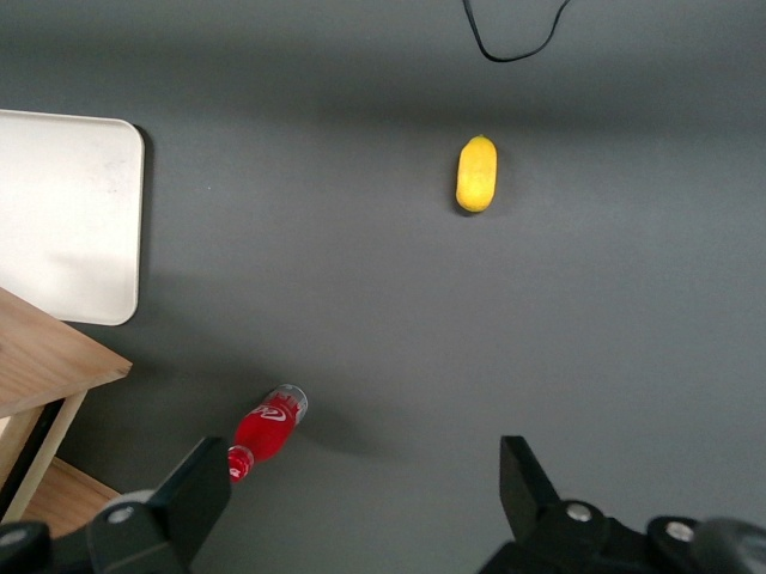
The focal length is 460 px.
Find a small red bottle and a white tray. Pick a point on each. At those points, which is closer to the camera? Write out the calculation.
Small red bottle: at (261, 433), depth ~ 48.3 cm
White tray: at (70, 170), depth ~ 60.4 cm
Depths: 48.3 < 60.4
Closer to the camera: small red bottle
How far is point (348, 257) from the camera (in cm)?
59.6
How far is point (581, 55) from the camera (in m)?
0.560
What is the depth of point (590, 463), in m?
0.604
